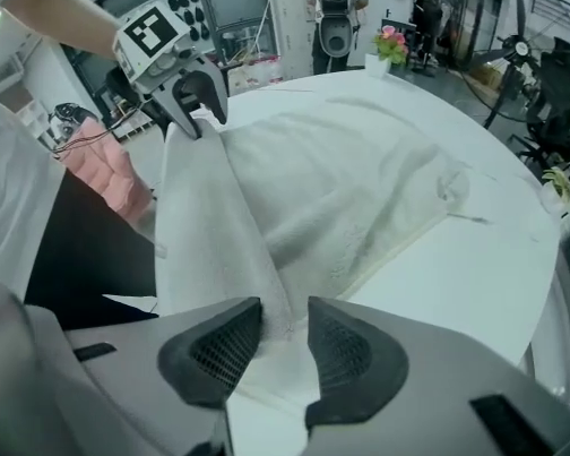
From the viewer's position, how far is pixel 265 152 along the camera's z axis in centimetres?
23.0

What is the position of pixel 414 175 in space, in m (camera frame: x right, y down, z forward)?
(0.169, -0.065, 0.184)

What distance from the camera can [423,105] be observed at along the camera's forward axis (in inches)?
10.67

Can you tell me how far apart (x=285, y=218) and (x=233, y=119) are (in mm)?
266

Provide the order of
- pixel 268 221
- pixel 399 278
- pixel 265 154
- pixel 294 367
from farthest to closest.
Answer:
pixel 265 154, pixel 268 221, pixel 399 278, pixel 294 367

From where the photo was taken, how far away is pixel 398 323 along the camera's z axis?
0.066m

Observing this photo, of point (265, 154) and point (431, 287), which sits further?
point (265, 154)

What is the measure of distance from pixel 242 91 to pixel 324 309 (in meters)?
2.719

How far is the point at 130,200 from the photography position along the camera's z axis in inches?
31.61

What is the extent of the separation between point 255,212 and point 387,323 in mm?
152

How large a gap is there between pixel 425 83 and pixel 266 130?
2.821 metres

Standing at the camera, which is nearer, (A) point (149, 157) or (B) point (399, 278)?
(B) point (399, 278)

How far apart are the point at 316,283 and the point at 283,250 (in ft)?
0.136

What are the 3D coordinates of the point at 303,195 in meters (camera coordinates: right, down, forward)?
(0.021, -0.036, 0.186)

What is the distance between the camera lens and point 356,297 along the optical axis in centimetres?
13.2

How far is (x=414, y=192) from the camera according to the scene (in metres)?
0.173

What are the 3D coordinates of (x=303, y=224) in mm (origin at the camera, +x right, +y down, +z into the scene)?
(18, -3, 168)

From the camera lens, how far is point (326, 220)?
0.554 ft

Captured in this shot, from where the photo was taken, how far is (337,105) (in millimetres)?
285

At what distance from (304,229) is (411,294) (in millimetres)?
114

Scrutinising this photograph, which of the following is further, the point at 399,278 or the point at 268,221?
the point at 268,221

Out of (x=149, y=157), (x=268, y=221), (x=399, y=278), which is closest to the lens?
(x=399, y=278)

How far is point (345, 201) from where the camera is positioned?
0.580 feet
